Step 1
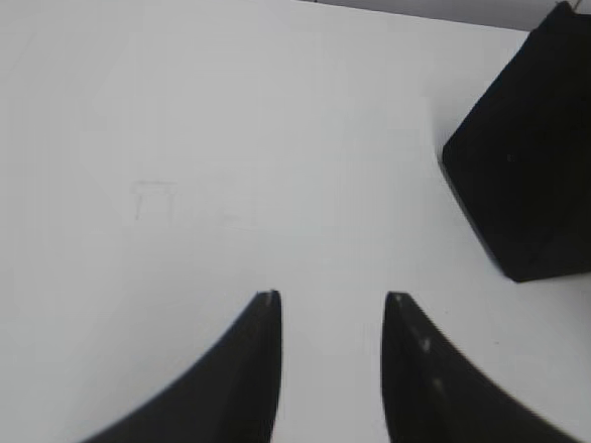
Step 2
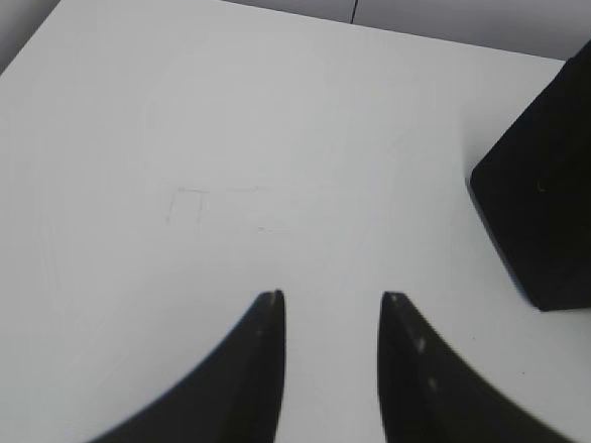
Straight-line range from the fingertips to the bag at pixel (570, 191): 28.5 centimetres.
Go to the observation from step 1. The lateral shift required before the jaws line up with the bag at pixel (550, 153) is 14.9 centimetres right.
